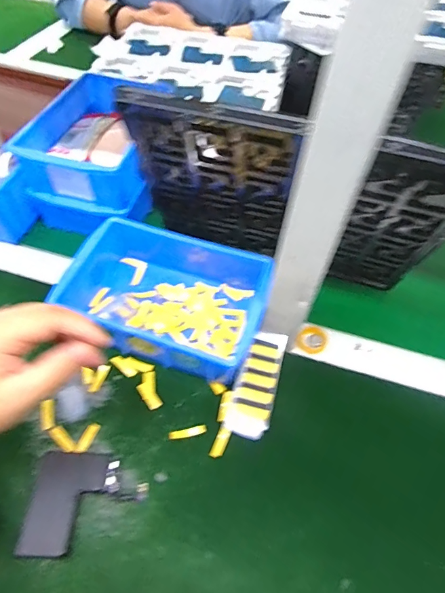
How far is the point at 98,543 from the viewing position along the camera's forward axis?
31.8cm

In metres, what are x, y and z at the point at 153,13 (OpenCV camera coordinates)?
(-0.141, -0.579, 0.809)

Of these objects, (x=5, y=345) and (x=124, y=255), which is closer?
(x=5, y=345)

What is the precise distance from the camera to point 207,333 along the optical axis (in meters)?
0.43

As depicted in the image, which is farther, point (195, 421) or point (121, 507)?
point (195, 421)

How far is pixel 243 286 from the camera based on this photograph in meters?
0.46

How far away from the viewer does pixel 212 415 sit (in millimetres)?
383

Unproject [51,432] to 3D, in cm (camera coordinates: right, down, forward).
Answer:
(-16.0, 12.7, 37.1)

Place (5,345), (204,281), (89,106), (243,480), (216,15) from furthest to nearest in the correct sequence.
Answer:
(216,15), (89,106), (204,281), (243,480), (5,345)

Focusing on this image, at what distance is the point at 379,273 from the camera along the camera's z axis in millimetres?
455

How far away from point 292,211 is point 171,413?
224 millimetres

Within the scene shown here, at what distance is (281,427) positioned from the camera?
14.97 inches

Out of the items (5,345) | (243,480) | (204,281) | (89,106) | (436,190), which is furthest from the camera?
(89,106)

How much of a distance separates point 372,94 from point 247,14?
78.0 cm

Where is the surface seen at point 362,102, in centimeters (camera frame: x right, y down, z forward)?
(7.7, -10.7, 21.7)

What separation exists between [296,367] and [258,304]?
0.268 ft

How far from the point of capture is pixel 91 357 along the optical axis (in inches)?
10.78

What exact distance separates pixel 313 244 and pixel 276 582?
0.26m

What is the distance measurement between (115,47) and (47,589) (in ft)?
2.63

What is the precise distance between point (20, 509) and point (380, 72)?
1.318ft

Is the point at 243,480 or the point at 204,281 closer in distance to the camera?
the point at 243,480

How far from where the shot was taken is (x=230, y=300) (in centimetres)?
45.4

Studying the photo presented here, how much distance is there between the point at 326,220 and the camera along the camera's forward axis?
28.2 centimetres
